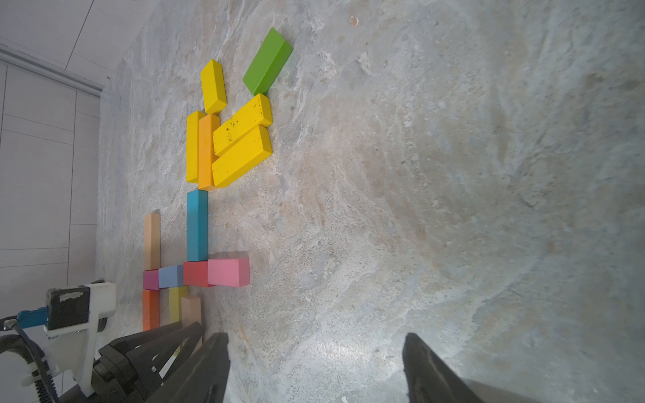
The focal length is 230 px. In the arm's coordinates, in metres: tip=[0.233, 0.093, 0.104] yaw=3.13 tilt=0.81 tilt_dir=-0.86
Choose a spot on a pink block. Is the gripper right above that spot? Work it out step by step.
Pink block: at (229, 273)
Going straight down, the gripper lands at: (385, 297)
Gap right in the image ≈ -0.172 m
Gap up in the image ≈ 0.005 m
Image right, in the arm's axes = (cos(yaw), sin(yaw)) = (cos(3.13), sin(3.13)) = (-1.000, 0.012)
Image up, in the arm's axes = (-sin(yaw), cos(yaw)) = (-0.012, -1.000)
Move = gap right · image right + gap up · image up = -0.172 · (-1.000, 0.012) + 0.005 · (-0.012, -1.000) = (0.172, -0.007) m
Target = tip + move = (0.233, 0.093) + (0.172, -0.007) = (0.405, 0.086) m
Length of the move = √(0.172² + (-0.007)²) = 0.172 m
Lined up (within 0.02 m)? 0.172 ≥ 0.02, so no
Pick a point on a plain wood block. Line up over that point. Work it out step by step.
Plain wood block: at (153, 219)
Going straight down, the gripper lands at: (385, 297)
Gap right in the image ≈ -0.391 m
Gap up in the image ≈ 0.072 m
Image right, in the arm's axes = (cos(yaw), sin(yaw)) = (cos(3.13), sin(3.13)) = (-1.000, 0.012)
Image up, in the arm's axes = (-sin(yaw), cos(yaw)) = (-0.012, -1.000)
Move = gap right · image right + gap up · image up = -0.391 · (-1.000, 0.012) + 0.072 · (-0.012, -1.000) = (0.390, -0.077) m
Target = tip + move = (0.233, 0.093) + (0.390, -0.077) = (0.623, 0.016) m
Length of the move = √(0.390² + (-0.077)²) = 0.398 m
Already lined up (within 0.02 m)? 0.398 ≥ 0.02, so no
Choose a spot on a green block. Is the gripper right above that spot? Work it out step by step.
Green block: at (274, 52)
Going straight down, the gripper lands at: (385, 297)
Gap right in the image ≈ -0.101 m
Gap up in the image ≈ 0.220 m
Image right, in the arm's axes = (cos(yaw), sin(yaw)) = (cos(3.13), sin(3.13)) = (-1.000, 0.012)
Image up, in the arm's axes = (-sin(yaw), cos(yaw)) = (-0.012, -1.000)
Move = gap right · image right + gap up · image up = -0.101 · (-1.000, 0.012) + 0.220 · (-0.012, -1.000) = (0.098, -0.221) m
Target = tip + move = (0.233, 0.093) + (0.098, -0.221) = (0.331, -0.128) m
Length of the move = √(0.098² + (-0.221)²) = 0.242 m
Lined up (within 0.02 m)? 0.242 ≥ 0.02, so no
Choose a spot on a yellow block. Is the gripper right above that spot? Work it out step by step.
Yellow block: at (254, 115)
Going straight down, the gripper lands at: (385, 297)
Gap right in the image ≈ -0.132 m
Gap up in the image ≈ 0.167 m
Image right, in the arm's axes = (cos(yaw), sin(yaw)) = (cos(3.13), sin(3.13)) = (-1.000, 0.012)
Image up, in the arm's axes = (-sin(yaw), cos(yaw)) = (-0.012, -1.000)
Move = gap right · image right + gap up · image up = -0.132 · (-1.000, 0.012) + 0.167 · (-0.012, -1.000) = (0.130, -0.169) m
Target = tip + move = (0.233, 0.093) + (0.130, -0.169) = (0.363, -0.076) m
Length of the move = √(0.130² + (-0.169)²) = 0.213 m
Lined up (within 0.02 m)? 0.213 ≥ 0.02, so no
